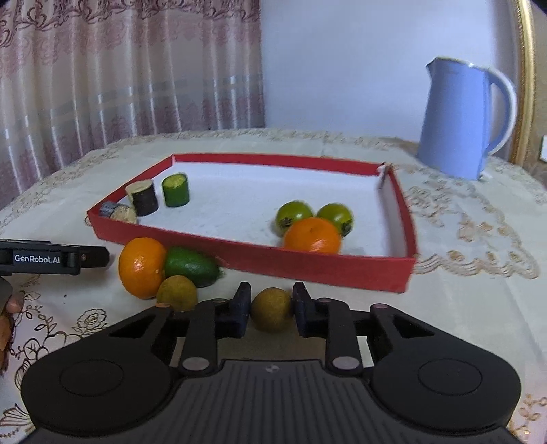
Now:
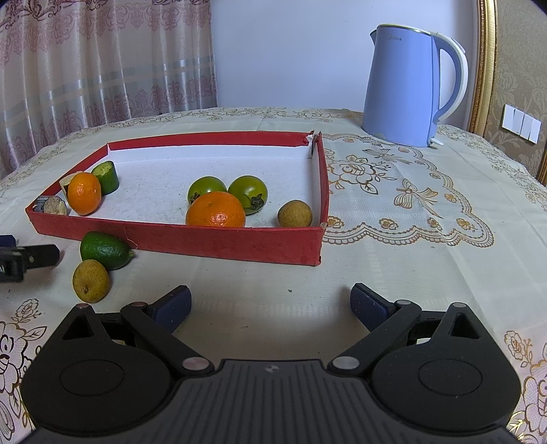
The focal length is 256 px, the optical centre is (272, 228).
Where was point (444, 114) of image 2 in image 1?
[494, 149]
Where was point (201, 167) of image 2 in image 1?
[276, 188]
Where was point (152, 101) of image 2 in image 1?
[202, 115]
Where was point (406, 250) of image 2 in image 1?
[472, 281]
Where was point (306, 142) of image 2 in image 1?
[377, 173]
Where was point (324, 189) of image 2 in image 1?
[408, 221]
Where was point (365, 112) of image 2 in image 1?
[421, 143]
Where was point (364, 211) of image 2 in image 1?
[434, 242]
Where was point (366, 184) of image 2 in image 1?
[432, 217]
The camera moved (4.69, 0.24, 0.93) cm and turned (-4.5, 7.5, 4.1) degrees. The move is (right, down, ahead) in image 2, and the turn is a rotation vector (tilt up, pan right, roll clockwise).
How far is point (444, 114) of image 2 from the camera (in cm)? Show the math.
Same point in image 1: (494, 149)
Lens distortion: too large to triangulate
Depth: about 34.8 cm
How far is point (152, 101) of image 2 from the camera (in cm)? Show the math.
Same point in image 1: (202, 115)
Lens distortion: too large to triangulate
Depth: about 95.3 cm
